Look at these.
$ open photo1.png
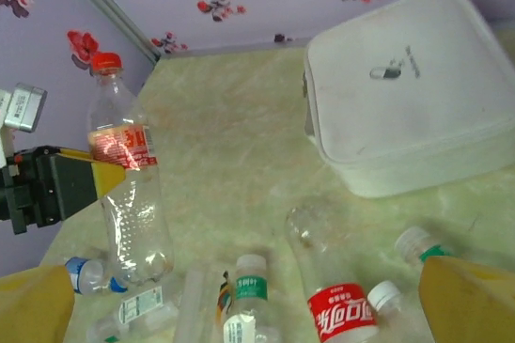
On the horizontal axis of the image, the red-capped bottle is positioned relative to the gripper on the left.
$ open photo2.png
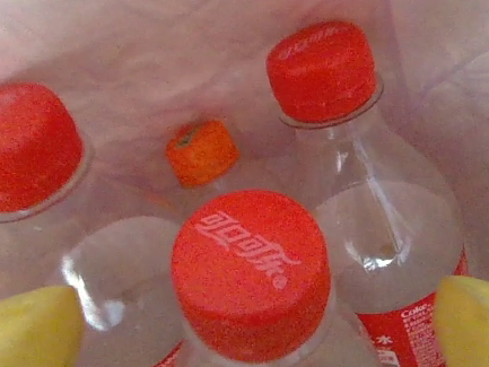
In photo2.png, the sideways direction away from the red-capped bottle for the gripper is left.
